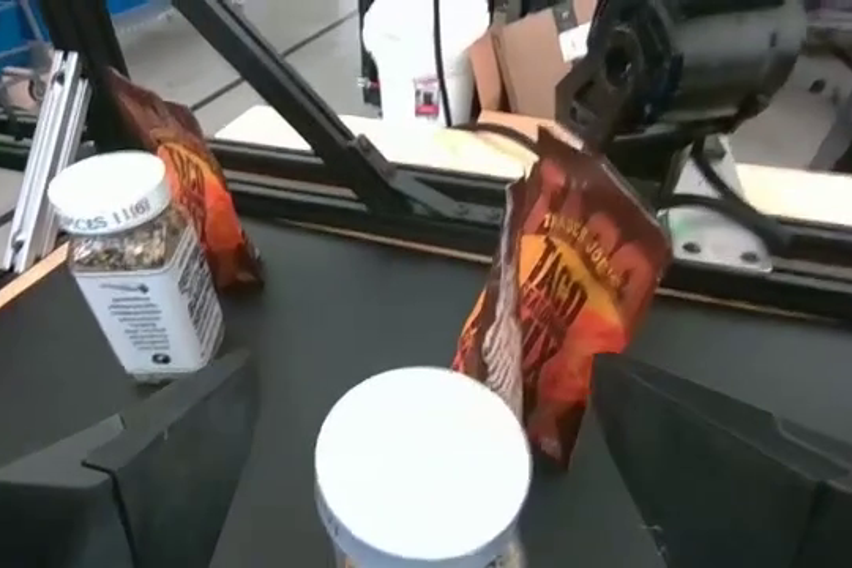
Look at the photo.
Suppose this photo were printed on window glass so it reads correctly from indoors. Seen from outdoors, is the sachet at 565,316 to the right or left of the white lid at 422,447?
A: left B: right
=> A: left
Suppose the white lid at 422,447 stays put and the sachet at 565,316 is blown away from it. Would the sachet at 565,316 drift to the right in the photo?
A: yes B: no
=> A: yes
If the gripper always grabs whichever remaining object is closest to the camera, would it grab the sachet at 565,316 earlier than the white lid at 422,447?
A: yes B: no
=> B: no
